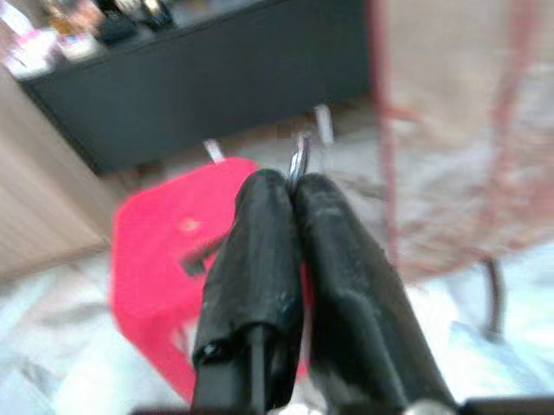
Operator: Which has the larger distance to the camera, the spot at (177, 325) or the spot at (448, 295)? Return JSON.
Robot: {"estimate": "spot at (448, 295)"}
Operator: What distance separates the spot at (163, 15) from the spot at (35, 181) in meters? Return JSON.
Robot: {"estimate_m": 0.545}
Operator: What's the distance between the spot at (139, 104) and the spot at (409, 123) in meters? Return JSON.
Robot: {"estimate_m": 0.826}
